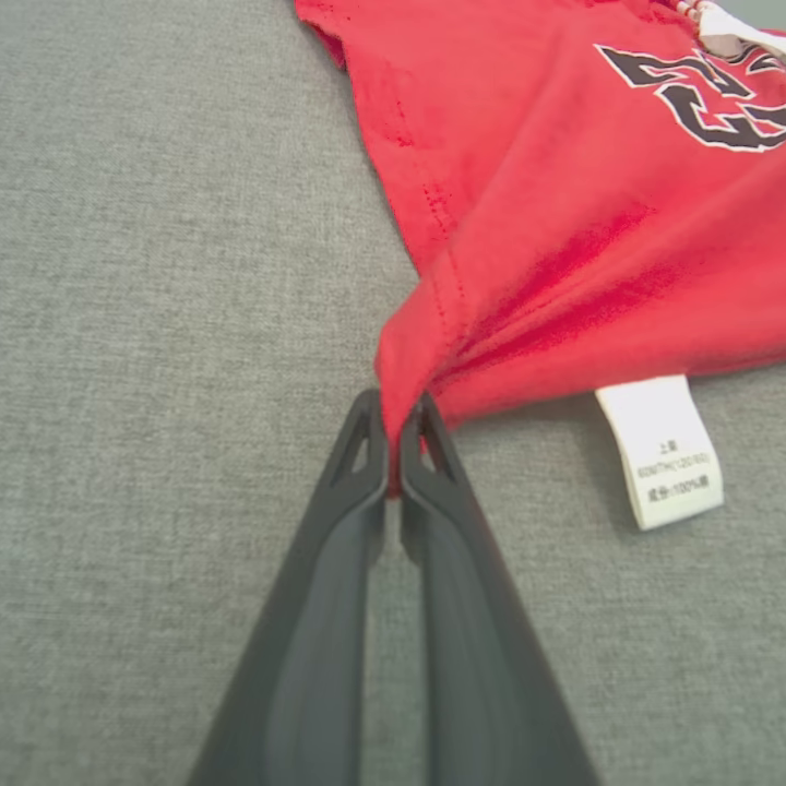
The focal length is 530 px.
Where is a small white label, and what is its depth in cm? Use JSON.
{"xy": [651, 411], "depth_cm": 12.7}
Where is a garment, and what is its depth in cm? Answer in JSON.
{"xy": [679, 214], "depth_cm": 17.8}
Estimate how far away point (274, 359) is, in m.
0.129
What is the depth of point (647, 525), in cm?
11.5
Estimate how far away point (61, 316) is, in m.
0.127
